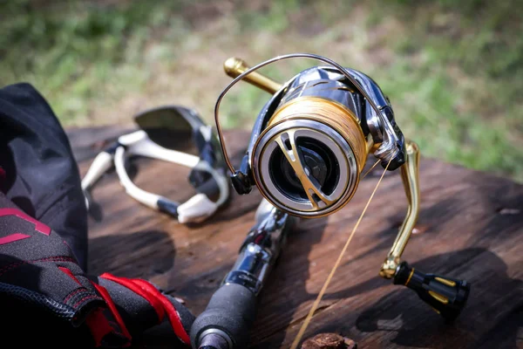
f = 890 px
(1) Are the camera and the gold spool lip located at column 282, row 205 separated by more than 90 cm?
Solution: No
(2) Work out whether the sunglasses or the spot at column 159, row 256 is the more distant one.
Solution: The sunglasses
(3) the depth at the sunglasses lens located at column 168, row 129?
Solution: 60.7 cm
(4) Estimate, in the real 3D scene, the distance from the gold spool lip located at column 282, row 205 to the spot at column 486, row 211.
Solution: 17.2 cm
(5) How far apart, point to point, are the sunglasses lens located at column 168, row 129 and the sunglasses located at column 169, row 147?
Solution: 1.4 cm
(6) Between the spot at column 159, row 256 and the spot at column 323, row 277, how far is it?
Solution: 9.9 cm
(7) Can you tell how far the spot at column 323, row 277 is from the camera?
Solution: 49.4 cm
(8) Depth to the spot at column 486, row 211, please.
Solution: 53.4 cm
